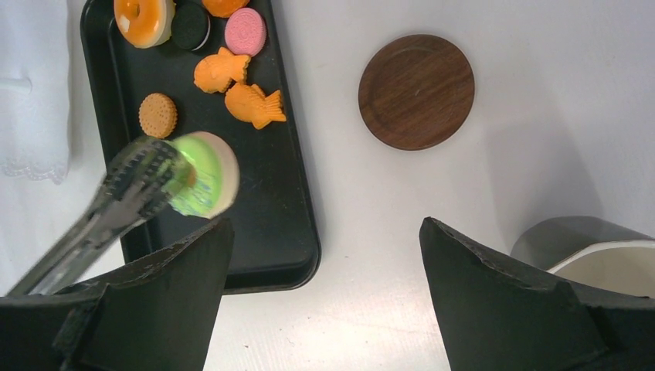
Prompt: From the viewpoint of someone standing in front of the camera but facing away from the lens, on which side, right or left, does the pink round sit relative to the orange doughnut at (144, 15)?
Response: Right

Prompt: After a horizontal flip of the picture, would the orange doughnut sit further to the left or right than the pink round?
Response: Right

